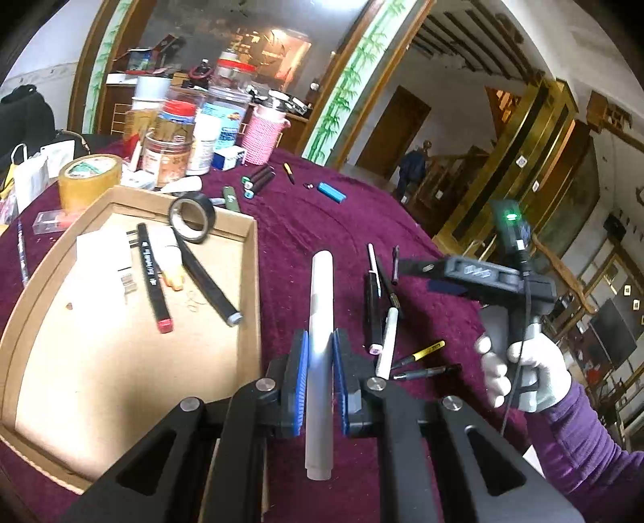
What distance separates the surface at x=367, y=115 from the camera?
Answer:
116.5 cm.
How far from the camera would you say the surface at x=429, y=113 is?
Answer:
404.8 cm.
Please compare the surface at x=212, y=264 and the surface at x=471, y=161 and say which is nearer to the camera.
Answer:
The surface at x=212, y=264.
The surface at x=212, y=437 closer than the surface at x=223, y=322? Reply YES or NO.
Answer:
YES.
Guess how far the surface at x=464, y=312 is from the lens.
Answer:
43.3 cm.
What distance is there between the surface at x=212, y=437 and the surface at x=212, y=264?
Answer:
21.7 cm.
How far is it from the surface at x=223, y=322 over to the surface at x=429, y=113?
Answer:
560.3 cm.
